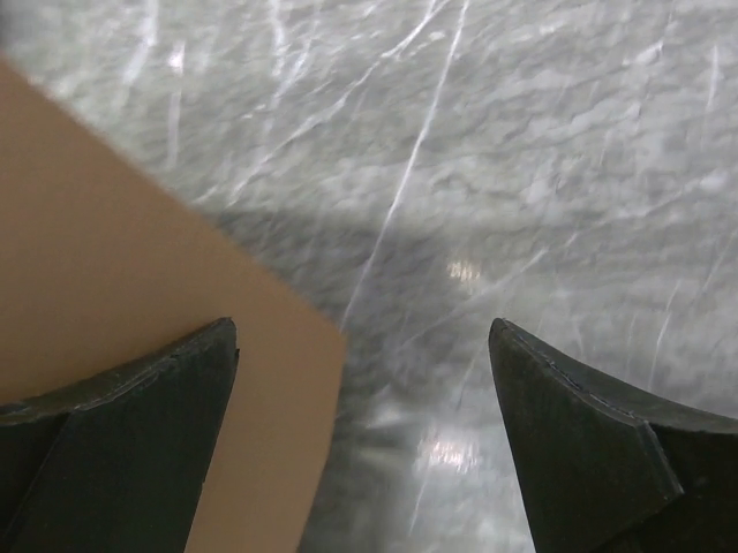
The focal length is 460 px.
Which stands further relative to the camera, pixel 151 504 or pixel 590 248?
pixel 590 248

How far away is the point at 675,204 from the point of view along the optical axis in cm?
19.6

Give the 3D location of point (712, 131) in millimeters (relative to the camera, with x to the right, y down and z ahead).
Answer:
(144, -61, 193)

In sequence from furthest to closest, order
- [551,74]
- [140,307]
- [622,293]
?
1. [551,74]
2. [622,293]
3. [140,307]

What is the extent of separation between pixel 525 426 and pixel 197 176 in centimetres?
28.0

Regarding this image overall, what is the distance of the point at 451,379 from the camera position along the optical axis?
0.751ft

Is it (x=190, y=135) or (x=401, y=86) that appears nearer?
(x=401, y=86)

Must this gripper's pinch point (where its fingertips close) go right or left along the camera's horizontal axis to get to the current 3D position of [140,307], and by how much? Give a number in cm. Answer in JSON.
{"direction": "left", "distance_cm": 5.8}

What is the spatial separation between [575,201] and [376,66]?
0.138 m

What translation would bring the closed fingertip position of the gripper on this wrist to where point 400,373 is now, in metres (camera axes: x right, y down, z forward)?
(0.017, 0.034, 0.091)

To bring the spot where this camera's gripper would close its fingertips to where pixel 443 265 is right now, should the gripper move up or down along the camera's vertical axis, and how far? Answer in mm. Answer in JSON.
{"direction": "up", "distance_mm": 23}

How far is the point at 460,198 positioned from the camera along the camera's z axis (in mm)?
236

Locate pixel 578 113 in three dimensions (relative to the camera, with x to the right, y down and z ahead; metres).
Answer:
(0.096, -0.077, 0.216)

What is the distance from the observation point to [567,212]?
21.4 centimetres

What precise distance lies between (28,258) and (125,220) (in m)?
0.026

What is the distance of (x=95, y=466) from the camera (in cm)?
7.6

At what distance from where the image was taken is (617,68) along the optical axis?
0.690 feet

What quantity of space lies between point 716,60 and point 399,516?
26.0cm

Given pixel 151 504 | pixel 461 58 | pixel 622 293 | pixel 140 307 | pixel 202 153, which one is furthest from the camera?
pixel 202 153

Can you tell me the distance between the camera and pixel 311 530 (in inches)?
9.95

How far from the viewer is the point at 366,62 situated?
10.51 inches

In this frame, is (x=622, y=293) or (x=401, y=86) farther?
(x=401, y=86)

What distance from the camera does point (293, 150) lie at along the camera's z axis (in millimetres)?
283

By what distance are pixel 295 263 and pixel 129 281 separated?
0.512 feet

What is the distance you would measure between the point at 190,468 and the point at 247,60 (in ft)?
0.910

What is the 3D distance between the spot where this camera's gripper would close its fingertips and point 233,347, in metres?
0.041

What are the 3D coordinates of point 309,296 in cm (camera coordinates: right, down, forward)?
(-4.0, 1.3, 26.8)
